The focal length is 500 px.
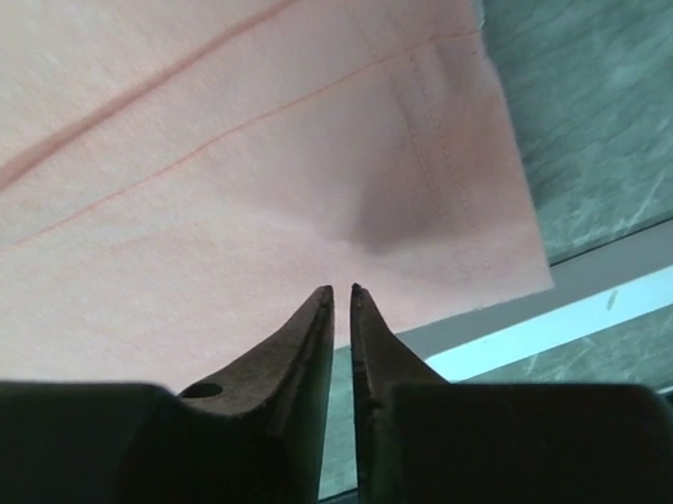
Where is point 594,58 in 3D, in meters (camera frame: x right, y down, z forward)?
(0.072, -0.054, 0.134)

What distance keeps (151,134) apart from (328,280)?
7.9cm

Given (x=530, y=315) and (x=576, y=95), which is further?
(x=530, y=315)

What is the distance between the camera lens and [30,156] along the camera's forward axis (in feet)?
0.433

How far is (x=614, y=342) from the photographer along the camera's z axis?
25.4 cm

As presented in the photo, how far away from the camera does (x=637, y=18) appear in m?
0.127

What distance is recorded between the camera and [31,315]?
0.563ft

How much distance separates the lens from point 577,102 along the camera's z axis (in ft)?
0.474

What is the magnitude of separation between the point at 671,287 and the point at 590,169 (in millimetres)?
65

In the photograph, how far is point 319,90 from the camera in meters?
0.129

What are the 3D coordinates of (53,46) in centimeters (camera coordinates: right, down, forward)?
(-6.4, -4.6, 11.4)

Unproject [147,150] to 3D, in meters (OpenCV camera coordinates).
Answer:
(-0.050, -0.027, 0.135)

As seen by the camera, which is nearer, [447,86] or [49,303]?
[447,86]

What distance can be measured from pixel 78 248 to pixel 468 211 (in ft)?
0.405

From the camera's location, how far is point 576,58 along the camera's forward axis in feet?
0.439

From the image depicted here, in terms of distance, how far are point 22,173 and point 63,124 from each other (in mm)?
20

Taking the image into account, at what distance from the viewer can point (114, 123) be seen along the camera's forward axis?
0.129m

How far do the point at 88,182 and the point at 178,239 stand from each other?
1.20 inches

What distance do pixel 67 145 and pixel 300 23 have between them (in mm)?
68

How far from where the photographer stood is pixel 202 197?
148 mm

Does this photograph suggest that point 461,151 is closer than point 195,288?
Yes

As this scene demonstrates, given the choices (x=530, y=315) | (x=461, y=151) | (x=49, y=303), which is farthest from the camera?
(x=530, y=315)

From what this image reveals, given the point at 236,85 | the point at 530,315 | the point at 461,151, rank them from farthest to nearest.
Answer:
the point at 530,315 → the point at 461,151 → the point at 236,85
